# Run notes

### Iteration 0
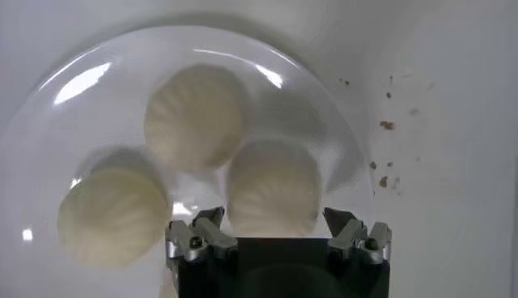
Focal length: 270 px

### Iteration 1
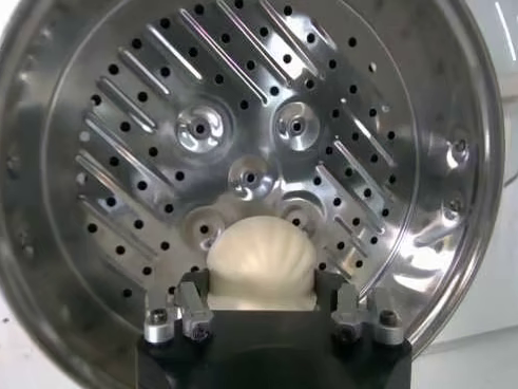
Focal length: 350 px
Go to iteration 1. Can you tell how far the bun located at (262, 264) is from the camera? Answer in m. 0.231
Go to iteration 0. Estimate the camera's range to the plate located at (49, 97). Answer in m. 0.204
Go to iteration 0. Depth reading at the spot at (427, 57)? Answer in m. 0.263
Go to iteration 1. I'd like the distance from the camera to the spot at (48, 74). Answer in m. 0.186
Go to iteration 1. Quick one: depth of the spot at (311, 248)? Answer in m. 0.242
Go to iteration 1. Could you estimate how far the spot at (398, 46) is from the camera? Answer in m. 0.256
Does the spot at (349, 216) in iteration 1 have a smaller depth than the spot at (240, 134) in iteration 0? no
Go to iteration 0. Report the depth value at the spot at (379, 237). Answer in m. 0.157
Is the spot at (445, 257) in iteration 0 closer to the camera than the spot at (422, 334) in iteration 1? no
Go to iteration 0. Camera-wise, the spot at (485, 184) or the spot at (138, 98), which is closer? spot at (138, 98)
